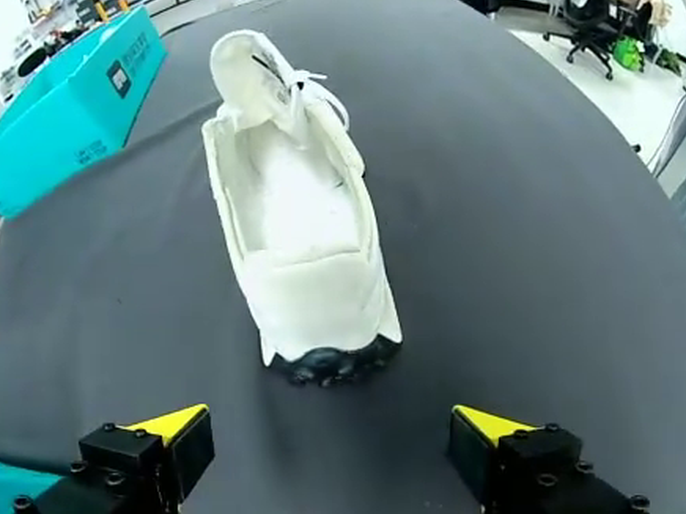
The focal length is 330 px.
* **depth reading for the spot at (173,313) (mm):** 237
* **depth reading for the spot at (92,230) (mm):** 298
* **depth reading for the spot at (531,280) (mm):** 223
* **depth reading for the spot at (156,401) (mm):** 202
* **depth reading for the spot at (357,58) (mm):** 403
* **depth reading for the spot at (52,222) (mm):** 320
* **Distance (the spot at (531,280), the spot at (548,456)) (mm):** 195
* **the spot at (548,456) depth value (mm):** 55
